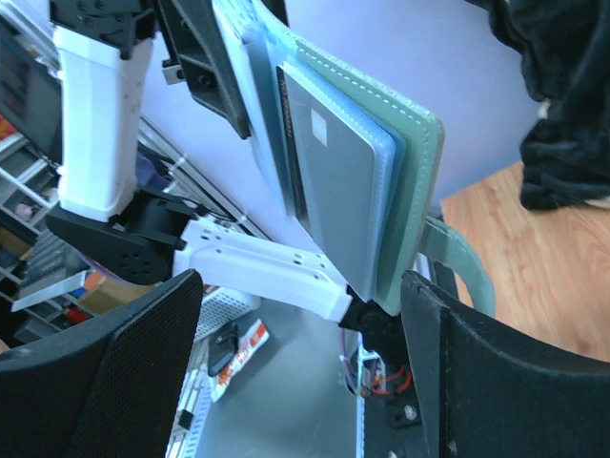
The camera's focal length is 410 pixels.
Estimate the distance from the camera to the spot at x=398, y=215. Roughly is fine.
Answer:
13 centimetres
What is the depth value of the spot at x=494, y=430? Roughly is fine.
Answer:
7 centimetres
Which one's nearer, the spot at x=383, y=385 or the spot at x=222, y=364?
Answer:
The spot at x=383, y=385
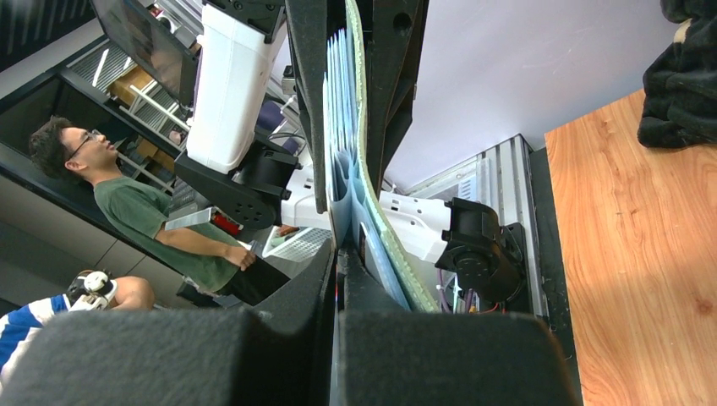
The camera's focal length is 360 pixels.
Estimate the distance from the camera to the spot at x=322, y=41. Roughly is fine.
Answer:
16 centimetres
What is the depth value of the spot at x=609, y=102? Roughly is fine.
Answer:
58 centimetres
Which one's nearer, the spot at x=355, y=139 or the spot at x=313, y=211?
Answer:
The spot at x=355, y=139
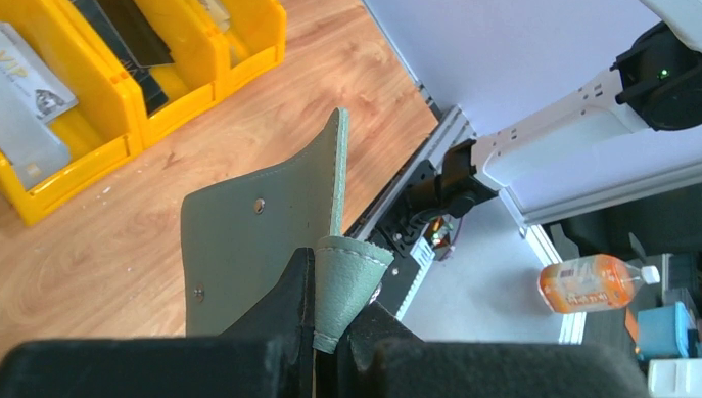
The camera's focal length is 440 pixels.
Estimate the distance from the camera to the spot at x=471, y=262. Roughly is fine.
Answer:
80 centimetres
What is the depth value of the spot at x=543, y=152? Roughly is fine.
Answer:
54 centimetres
Which one's nearer, the spot at x=457, y=60 or the spot at x=632, y=323?
Answer:
The spot at x=457, y=60
